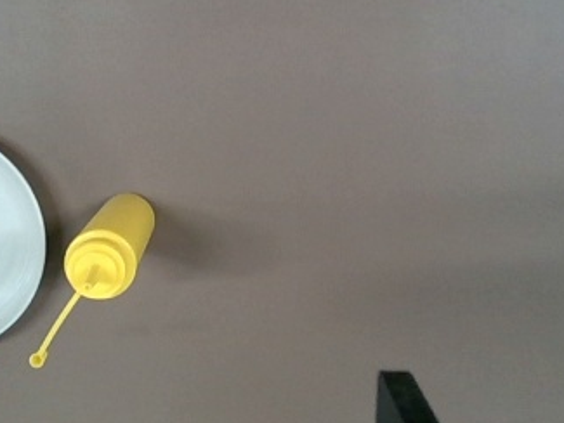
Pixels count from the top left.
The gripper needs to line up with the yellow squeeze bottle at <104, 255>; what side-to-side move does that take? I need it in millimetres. Best guess: 67 millimetres to the left.
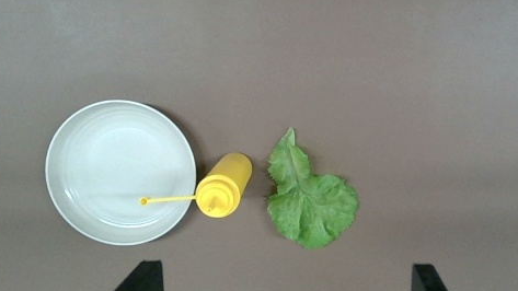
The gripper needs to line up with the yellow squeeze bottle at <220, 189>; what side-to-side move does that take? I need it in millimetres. Best guess: 90 millimetres to the left.
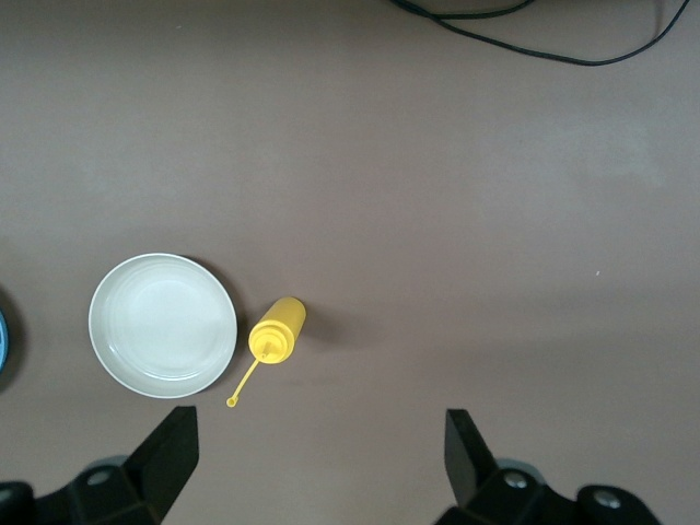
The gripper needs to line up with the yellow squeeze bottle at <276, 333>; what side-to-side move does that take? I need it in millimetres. Best guess: 65 millimetres to the left.
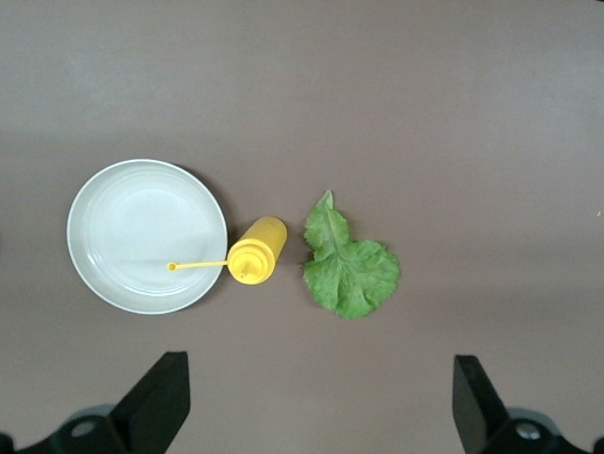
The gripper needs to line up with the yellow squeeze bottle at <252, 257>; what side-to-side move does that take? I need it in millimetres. Best guess: 87 millimetres to the left.
